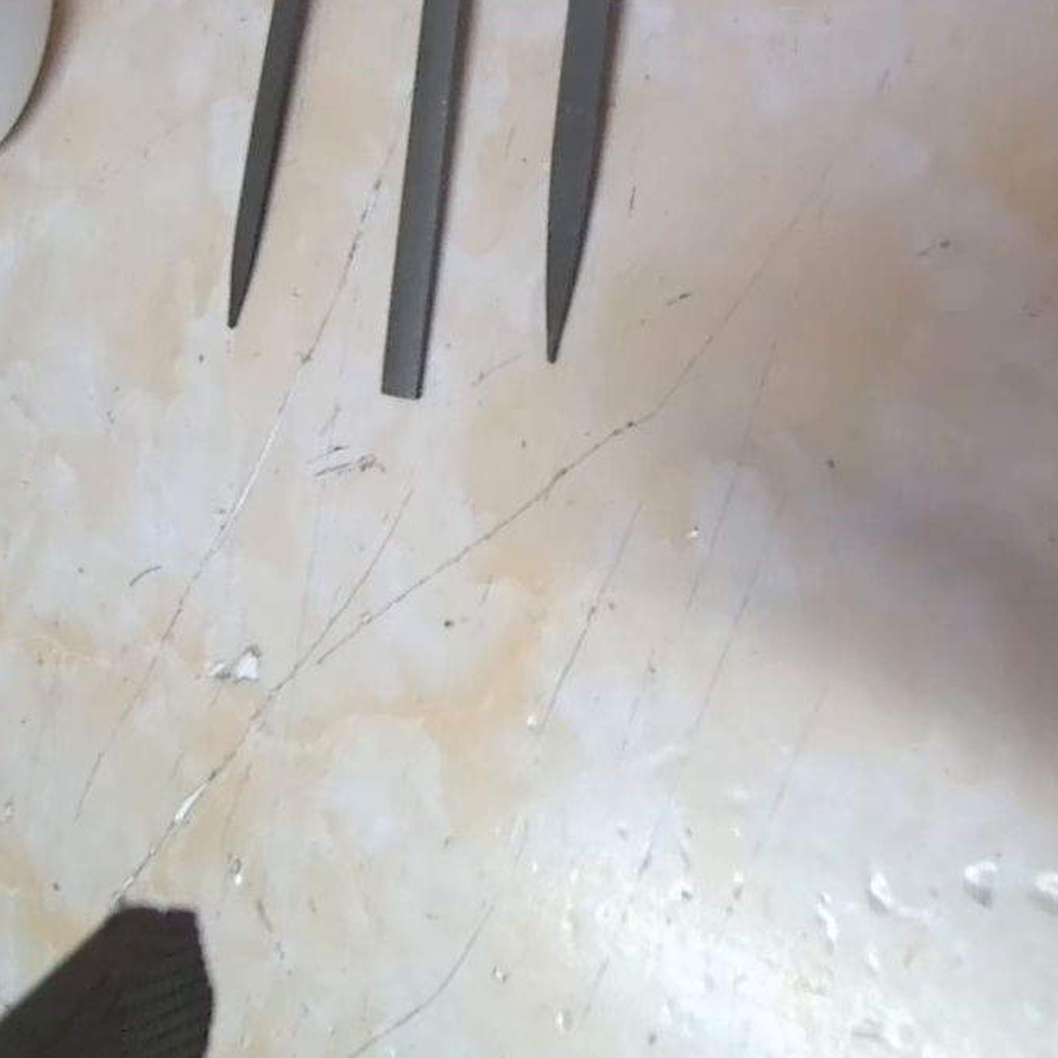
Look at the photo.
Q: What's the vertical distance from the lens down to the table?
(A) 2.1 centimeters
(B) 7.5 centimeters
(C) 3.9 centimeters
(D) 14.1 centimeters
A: D
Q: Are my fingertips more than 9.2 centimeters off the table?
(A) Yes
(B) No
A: B
